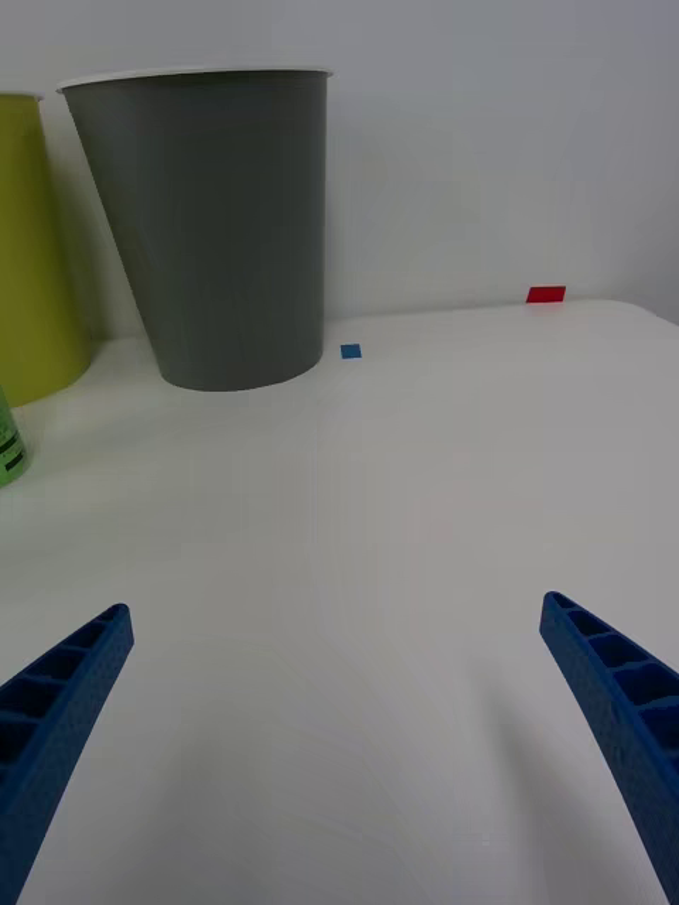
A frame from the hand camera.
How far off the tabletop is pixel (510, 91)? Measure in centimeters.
21.2

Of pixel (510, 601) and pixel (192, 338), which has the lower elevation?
pixel (510, 601)

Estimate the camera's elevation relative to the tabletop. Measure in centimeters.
19.6

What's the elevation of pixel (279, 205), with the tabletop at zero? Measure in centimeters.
14.3

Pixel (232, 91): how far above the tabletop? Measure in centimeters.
21.6

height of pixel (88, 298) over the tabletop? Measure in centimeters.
4.7

